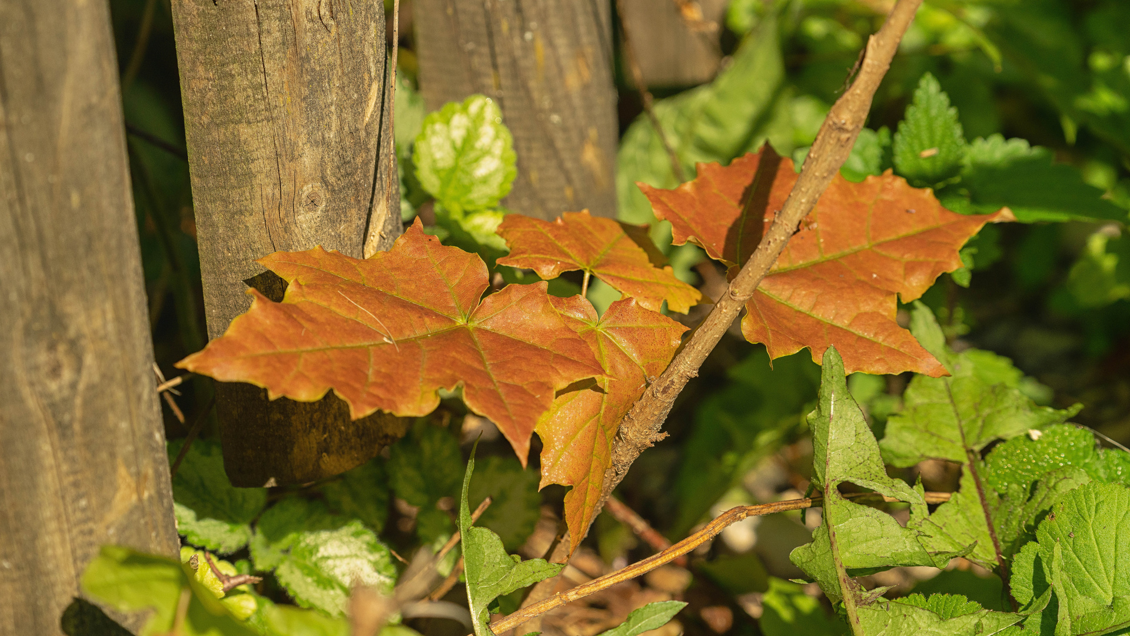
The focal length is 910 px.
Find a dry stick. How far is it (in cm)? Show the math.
Pixel: (684, 550)
Opposite edges: (491, 628), (948, 492)
Span in the image = √((948 − 491)² + (628 − 492)²) = 477 px
Physical span ≈ 14.6 cm
Distance from the camera = focal length × physical span / span in the image = 910 × 14.6 / 477 = 27.9 cm
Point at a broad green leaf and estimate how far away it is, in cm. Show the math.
Pixel: (841, 515)
Opposite edges: (830, 347), (854, 592)
Span in the image = √((854 − 830)² + (592 − 347)²) = 246 px
Physical span ≈ 7.2 cm
Distance from the camera = focal length × physical span / span in the image = 910 × 7.2 / 246 = 26.6 cm
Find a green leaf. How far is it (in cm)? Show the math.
Pixel: (156, 593)
Opposite edges: (90, 563), (253, 634)
Span in the image = √((253 − 90)² + (634 − 563)²) = 178 px
Physical span ≈ 3.9 cm
Distance from the camera = focal length × physical span / span in the image = 910 × 3.9 / 178 = 19.9 cm
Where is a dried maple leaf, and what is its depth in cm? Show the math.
Pixel: (401, 335)
Opposite edges: (184, 359), (591, 352)
Span in the image = √((591 − 184)² + (359 − 352)²) = 407 px
Physical span ≈ 11.0 cm
Distance from the camera = focal length × physical span / span in the image = 910 × 11.0 / 407 = 24.6 cm
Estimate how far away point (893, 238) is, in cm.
31.2
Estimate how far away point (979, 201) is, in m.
0.356
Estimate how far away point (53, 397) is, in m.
0.214
